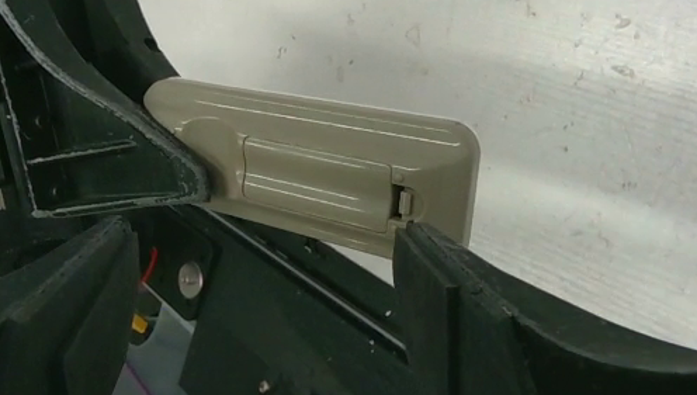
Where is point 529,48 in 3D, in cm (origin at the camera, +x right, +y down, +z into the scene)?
(9.5, -8.0, 33.3)

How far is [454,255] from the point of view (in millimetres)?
119

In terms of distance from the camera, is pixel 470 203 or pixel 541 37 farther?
pixel 541 37

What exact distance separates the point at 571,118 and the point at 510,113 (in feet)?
0.10

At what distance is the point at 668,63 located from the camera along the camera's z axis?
29.3 cm

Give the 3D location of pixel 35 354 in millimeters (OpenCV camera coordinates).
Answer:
(-44, 22, 83)

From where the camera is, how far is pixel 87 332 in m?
0.11

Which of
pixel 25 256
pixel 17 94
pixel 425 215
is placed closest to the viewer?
pixel 425 215

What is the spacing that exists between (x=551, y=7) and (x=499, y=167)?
0.09 m

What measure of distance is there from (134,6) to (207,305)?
0.903 ft

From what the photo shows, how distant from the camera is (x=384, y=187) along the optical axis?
19.5cm

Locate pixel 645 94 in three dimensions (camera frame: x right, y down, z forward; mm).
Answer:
(138, -48, 299)

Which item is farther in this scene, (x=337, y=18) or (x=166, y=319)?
(x=166, y=319)

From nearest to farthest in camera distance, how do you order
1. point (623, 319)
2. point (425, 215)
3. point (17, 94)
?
point (425, 215) → point (17, 94) → point (623, 319)

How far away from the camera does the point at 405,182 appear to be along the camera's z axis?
0.19 m

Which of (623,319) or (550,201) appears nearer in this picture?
(623,319)

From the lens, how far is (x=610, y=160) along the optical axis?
1.010ft

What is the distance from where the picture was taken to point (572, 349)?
0.242 feet

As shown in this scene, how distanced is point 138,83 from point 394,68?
0.18m

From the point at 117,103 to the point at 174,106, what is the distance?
0.071 feet

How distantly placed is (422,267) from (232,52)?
0.40 m

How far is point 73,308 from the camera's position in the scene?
0.324 ft

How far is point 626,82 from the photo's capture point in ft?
1.00
